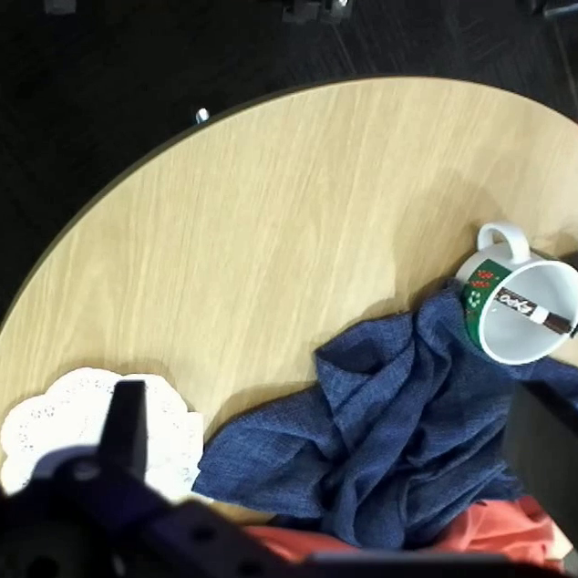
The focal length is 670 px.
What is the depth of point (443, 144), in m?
0.69
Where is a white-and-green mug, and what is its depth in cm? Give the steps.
Pixel: (508, 325)
Edge pixels: (463, 264), (567, 339)
Size in the image = √((567 - 463)² + (339 - 264)²) = 128 px
Actual size ≈ 13.5 cm
Depth = focal length × actual size / size in the image = 670 × 13.5 / 128 = 70.7 cm
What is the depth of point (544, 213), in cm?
74.5
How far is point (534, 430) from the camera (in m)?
0.15
